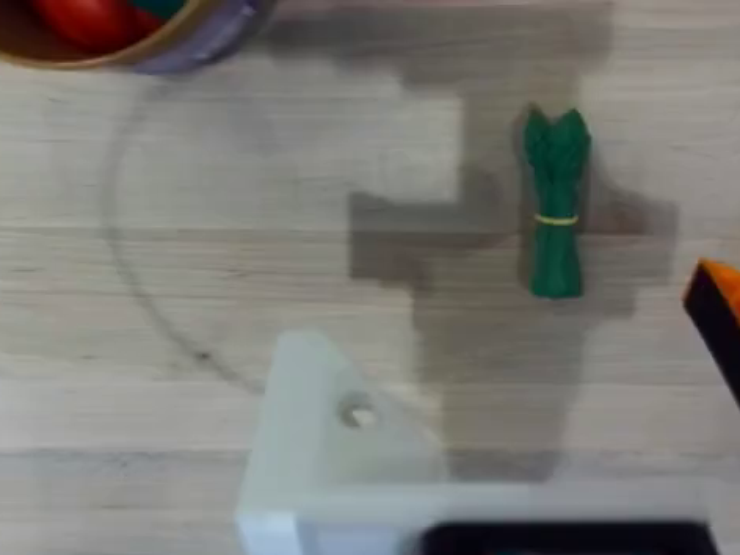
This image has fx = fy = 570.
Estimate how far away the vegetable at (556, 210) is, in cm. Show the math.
Real size: about 9.6 cm
Edge pixels: (556, 118), (556, 298)
Apparent size = 298 - 118 = 180 px
Depth = focal length * real size / apparent size = 570 * 9.6 / 180 = 30.4 cm
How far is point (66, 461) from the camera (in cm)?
34.1
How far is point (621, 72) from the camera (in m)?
0.307
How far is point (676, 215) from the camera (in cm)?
32.0
